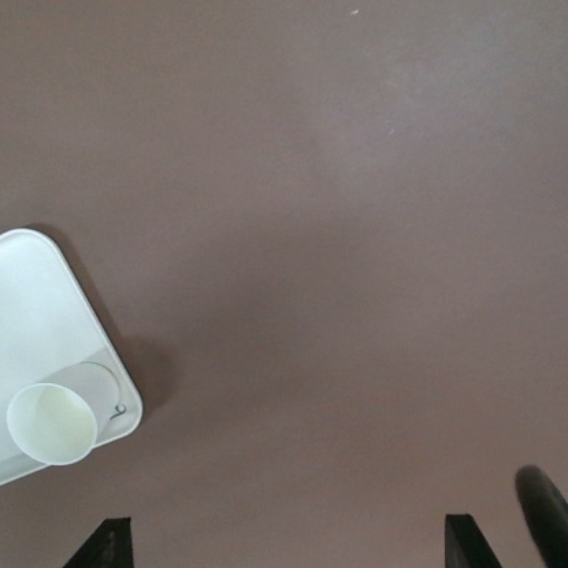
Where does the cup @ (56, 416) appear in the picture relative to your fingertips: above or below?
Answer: Above.
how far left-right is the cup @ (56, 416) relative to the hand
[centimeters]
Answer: 23.7 cm left.
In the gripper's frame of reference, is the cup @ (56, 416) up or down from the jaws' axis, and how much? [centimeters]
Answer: 6.0 cm down.
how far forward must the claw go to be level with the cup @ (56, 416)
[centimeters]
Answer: Around 33.0 cm.
